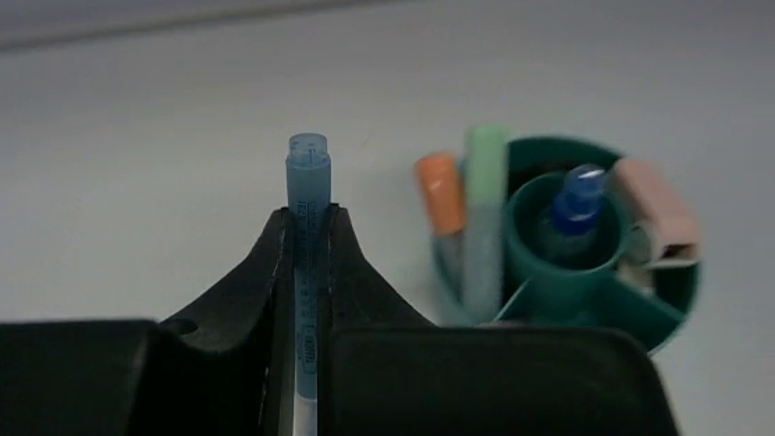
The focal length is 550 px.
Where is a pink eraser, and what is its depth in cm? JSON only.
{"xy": [657, 206], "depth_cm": 29.5}
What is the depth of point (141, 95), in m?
0.578
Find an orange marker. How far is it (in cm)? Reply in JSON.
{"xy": [441, 192], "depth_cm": 31.3}
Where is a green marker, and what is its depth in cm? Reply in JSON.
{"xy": [486, 218], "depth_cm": 30.7}
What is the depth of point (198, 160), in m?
0.516
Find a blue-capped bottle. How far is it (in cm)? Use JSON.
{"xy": [576, 199], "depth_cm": 27.2}
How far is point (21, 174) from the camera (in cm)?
54.5
